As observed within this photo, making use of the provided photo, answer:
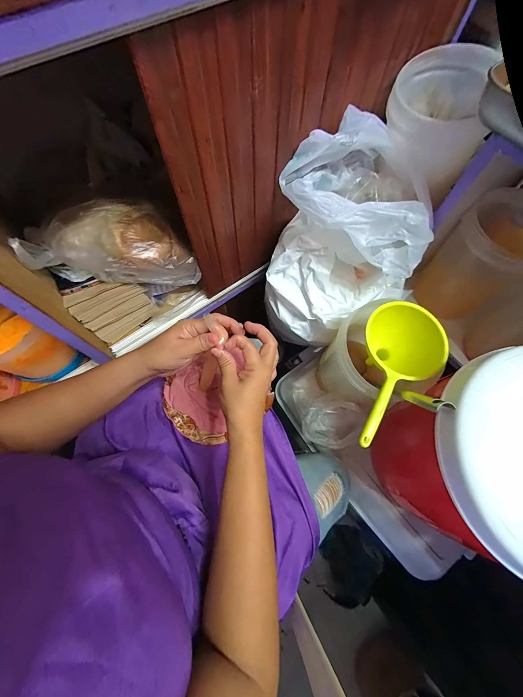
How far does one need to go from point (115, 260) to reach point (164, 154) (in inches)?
7.45

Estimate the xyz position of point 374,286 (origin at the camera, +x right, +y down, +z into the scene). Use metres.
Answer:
(0.226, -0.124, 0.556)

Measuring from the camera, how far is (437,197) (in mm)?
490

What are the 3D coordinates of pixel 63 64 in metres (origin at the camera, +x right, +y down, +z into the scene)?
(-0.287, -0.411, 0.404)

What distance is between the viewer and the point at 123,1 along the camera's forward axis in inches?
7.91

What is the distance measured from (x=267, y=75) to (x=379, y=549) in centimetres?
108.4

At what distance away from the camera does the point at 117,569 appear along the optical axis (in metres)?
0.186

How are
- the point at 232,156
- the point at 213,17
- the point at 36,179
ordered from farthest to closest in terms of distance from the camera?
1. the point at 36,179
2. the point at 232,156
3. the point at 213,17

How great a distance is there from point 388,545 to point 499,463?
0.375 meters

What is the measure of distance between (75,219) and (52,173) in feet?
0.993

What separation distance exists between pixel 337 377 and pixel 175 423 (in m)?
0.330

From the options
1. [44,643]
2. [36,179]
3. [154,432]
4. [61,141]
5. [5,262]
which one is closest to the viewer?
[44,643]

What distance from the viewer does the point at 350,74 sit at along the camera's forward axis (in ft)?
1.275

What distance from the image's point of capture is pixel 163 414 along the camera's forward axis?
1.480 feet

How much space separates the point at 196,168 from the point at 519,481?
20.53 inches

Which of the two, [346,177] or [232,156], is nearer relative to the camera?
[232,156]

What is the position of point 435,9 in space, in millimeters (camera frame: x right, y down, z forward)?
(246, -480, 394)

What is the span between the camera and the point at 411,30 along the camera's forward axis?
1.303 feet

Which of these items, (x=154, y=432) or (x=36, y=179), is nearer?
(x=154, y=432)

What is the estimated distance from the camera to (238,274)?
0.577 metres

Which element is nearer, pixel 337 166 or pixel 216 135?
pixel 216 135

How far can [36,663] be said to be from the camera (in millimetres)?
127

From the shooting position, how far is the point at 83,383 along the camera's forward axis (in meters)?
0.326
